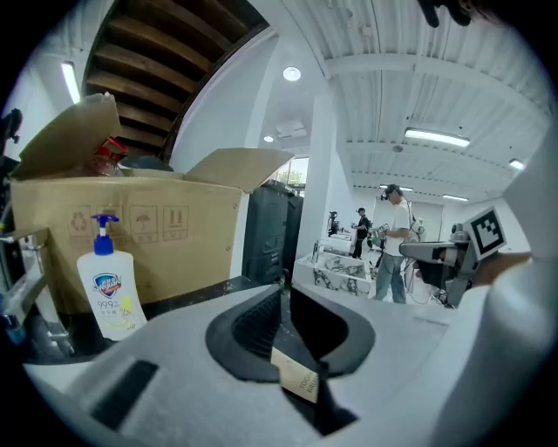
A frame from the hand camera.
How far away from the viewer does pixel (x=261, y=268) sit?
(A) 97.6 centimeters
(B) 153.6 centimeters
(A)
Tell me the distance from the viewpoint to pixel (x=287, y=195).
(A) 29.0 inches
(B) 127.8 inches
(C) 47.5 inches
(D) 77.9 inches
(C)
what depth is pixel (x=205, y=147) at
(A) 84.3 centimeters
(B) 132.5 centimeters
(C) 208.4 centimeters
(A)
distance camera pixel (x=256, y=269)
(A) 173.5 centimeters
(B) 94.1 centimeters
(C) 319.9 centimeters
(B)
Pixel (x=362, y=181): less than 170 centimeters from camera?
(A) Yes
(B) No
(B)
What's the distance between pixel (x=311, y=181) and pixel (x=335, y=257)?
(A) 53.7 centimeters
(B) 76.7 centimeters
(B)
